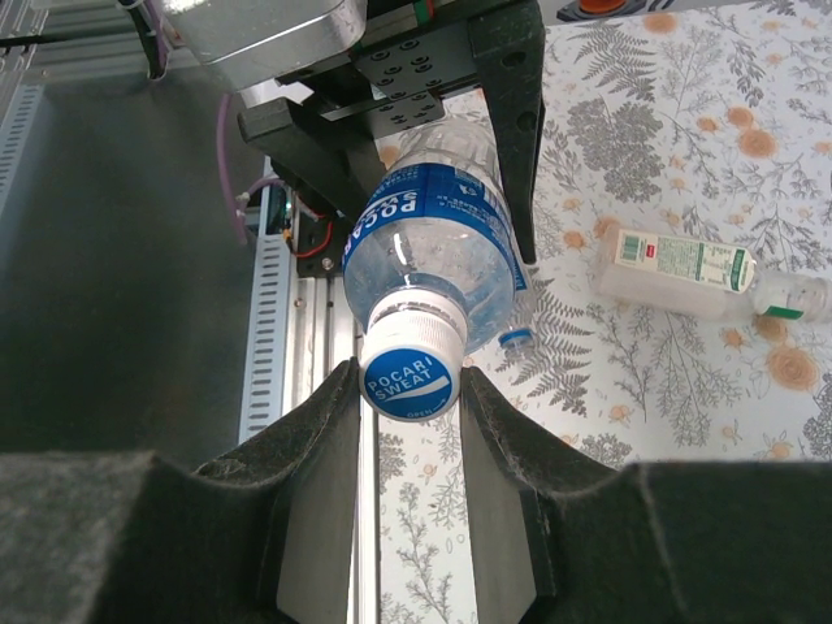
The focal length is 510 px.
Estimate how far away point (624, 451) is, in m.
0.44
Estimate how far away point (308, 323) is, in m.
0.53
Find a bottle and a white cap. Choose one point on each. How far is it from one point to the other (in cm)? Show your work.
Bottle: pixel (709, 280), depth ≈ 44.1 cm
White cap: pixel (417, 334), depth ≈ 14.0 cm
Gap in the image plane ≈ 25.4 cm
Depth gap = 44.1 - 14.0 = 30.1 cm
Straight-line distance = sqrt(gap in the image plane^2 + depth gap^2) = sqrt(25.4^2 + 30.1^2) = 39.4 cm
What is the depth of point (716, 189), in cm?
54.4
